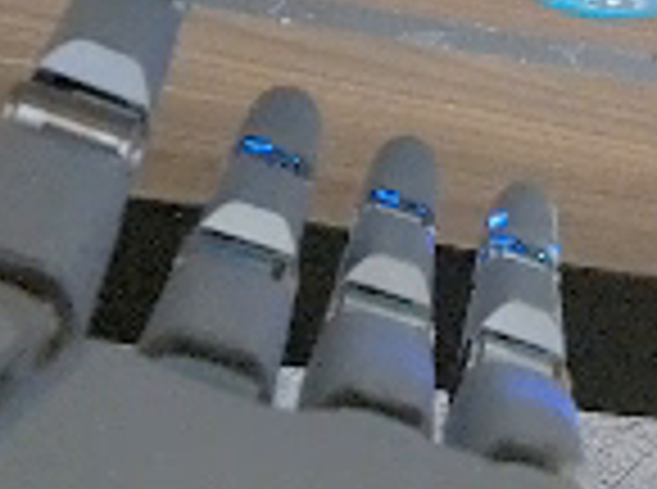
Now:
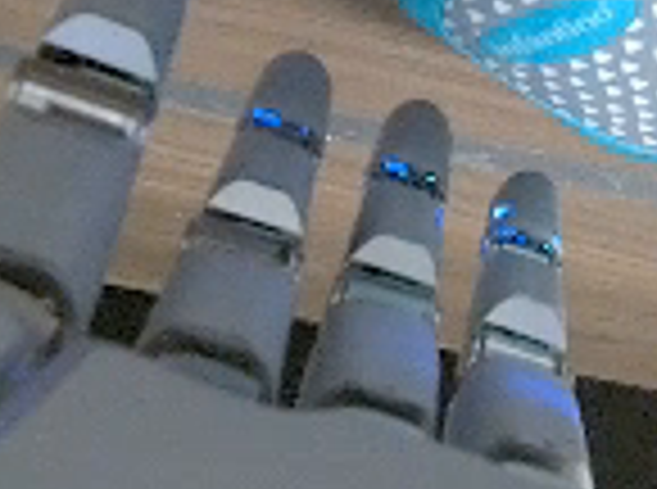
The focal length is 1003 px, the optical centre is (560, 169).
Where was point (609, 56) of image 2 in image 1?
out of view
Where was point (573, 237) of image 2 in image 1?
[532, 116]
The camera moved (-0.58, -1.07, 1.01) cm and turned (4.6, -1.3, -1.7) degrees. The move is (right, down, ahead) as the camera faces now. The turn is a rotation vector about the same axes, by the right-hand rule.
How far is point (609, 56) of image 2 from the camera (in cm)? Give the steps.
In image 1: out of view, so can't triangulate
Estimated depth ≈ 15.8 cm
